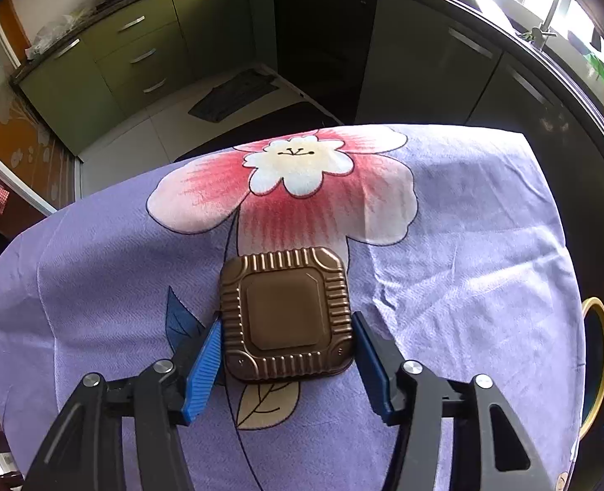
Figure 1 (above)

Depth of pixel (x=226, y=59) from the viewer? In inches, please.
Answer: ~46.6 in
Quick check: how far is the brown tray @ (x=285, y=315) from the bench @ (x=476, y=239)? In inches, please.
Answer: ~5.6 in
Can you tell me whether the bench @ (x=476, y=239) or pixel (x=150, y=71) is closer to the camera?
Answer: The bench @ (x=476, y=239)
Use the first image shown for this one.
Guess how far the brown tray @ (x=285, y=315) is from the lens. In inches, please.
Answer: ~4.2 in
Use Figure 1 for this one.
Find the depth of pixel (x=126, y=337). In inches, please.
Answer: ~4.8 in
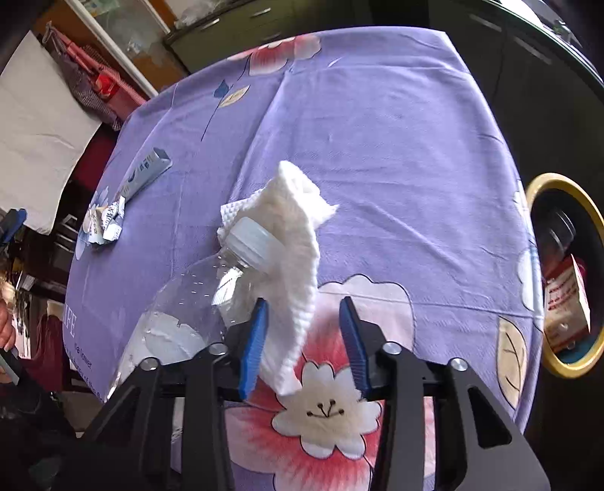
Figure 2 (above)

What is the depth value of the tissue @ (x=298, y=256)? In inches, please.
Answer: ~3.9 in
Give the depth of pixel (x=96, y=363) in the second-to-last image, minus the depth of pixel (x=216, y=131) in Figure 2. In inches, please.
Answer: -4.6 in
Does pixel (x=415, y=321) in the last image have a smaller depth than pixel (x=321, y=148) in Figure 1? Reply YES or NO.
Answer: YES
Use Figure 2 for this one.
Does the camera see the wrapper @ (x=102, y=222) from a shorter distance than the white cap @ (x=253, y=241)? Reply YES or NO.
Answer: NO
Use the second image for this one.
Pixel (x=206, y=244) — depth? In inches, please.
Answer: ~6.9 in
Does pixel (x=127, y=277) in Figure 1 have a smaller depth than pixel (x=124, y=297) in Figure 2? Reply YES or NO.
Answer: YES
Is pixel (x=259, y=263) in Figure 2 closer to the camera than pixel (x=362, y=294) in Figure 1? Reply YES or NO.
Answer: YES
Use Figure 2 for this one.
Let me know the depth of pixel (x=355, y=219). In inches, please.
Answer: ~5.7 in
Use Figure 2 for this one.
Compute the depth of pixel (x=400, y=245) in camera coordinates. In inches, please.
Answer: ~5.2 in
